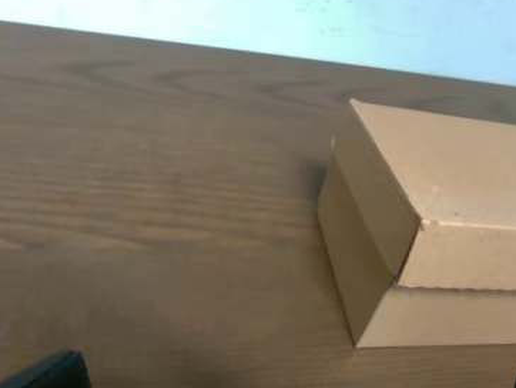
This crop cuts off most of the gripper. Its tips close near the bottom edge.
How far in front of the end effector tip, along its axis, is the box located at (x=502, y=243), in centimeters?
13.4
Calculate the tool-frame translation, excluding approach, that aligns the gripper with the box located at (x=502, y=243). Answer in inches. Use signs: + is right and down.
(4.1, 1.7)
